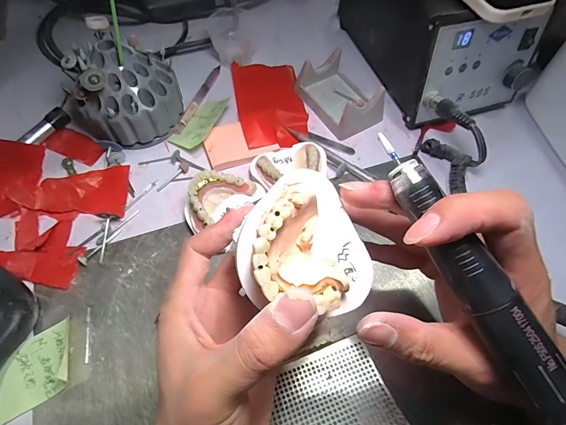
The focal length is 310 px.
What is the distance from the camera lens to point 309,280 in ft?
0.51

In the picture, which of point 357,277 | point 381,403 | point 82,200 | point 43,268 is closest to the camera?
point 357,277

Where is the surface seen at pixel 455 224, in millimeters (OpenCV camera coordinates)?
(70, 5, 126)

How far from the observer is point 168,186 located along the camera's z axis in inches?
12.73

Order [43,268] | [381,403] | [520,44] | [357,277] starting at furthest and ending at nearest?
[520,44]
[43,268]
[381,403]
[357,277]

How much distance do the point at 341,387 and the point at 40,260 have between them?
10.98 inches

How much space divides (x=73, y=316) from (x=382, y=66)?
423mm

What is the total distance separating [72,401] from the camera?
0.23 metres

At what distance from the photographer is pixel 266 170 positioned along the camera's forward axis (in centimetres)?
30.2

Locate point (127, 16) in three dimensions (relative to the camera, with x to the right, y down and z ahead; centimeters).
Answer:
(-22.8, -28.7, 45.7)

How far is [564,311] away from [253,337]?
0.806 ft

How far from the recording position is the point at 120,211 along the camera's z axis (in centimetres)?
30.7

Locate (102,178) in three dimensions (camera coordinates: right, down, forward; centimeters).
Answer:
(-18.3, -3.4, 31.7)

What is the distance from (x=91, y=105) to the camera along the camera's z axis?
30.5 centimetres

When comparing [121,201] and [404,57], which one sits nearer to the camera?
[121,201]

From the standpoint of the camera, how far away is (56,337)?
25.0cm

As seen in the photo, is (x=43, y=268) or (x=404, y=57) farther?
(x=404, y=57)

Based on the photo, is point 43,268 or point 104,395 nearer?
point 104,395

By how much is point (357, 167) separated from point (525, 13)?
0.20m

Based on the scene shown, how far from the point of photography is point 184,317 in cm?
15.9

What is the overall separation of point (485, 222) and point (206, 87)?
13.83 inches

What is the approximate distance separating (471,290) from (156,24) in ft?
1.65

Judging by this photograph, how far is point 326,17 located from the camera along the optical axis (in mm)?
487
